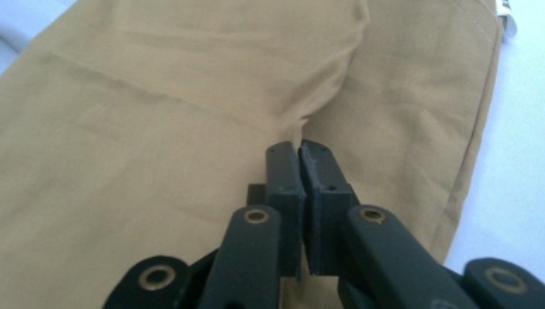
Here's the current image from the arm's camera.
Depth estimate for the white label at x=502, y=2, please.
I'd say 13.1cm.
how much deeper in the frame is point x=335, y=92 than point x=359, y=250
5.7cm farther.
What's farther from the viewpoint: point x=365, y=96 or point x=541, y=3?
Probably point x=541, y=3.
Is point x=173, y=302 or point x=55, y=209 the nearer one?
Point x=173, y=302 is closest.
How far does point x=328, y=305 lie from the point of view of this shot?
It's about 8.2cm away.
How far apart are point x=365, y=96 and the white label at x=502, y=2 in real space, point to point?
Estimated: 7.5cm.
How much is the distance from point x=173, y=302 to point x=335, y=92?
Looks like 9.3cm.
